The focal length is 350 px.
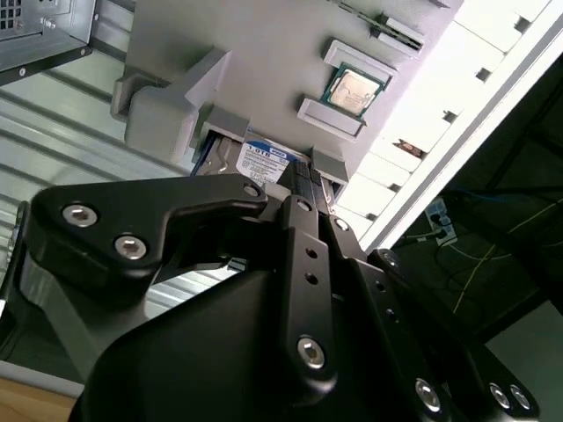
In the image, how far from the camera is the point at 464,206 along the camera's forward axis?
1.266 meters

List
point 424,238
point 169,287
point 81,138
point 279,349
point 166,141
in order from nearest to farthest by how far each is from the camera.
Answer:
point 279,349 < point 166,141 < point 81,138 < point 169,287 < point 424,238

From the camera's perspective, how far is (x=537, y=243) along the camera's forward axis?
1.355 m

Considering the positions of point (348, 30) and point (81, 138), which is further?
point (81, 138)

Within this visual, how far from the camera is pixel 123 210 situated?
78mm

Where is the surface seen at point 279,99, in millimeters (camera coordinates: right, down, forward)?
(-1, -92, 291)

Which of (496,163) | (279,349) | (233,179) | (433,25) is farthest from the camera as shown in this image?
(496,163)

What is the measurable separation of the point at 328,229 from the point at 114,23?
0.849 ft

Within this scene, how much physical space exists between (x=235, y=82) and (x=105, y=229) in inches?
9.45

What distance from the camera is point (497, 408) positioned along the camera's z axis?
7.7 centimetres

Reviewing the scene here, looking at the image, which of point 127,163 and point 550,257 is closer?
point 127,163

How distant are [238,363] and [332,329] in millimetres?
21

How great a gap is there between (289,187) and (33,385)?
109.8 centimetres

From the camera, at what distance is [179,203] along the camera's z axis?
3.56 inches

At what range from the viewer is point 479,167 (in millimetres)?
1167

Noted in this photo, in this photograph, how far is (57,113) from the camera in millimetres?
314

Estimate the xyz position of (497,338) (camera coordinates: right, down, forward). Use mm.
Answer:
(1026, 613, 1626)

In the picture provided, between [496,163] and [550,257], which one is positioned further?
[550,257]

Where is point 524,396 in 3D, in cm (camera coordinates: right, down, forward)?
(6.0, 4.6, 8.5)

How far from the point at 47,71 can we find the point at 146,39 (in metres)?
0.097

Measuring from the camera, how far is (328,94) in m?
0.283

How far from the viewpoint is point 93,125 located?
0.318 meters

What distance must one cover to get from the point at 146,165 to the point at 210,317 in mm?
301
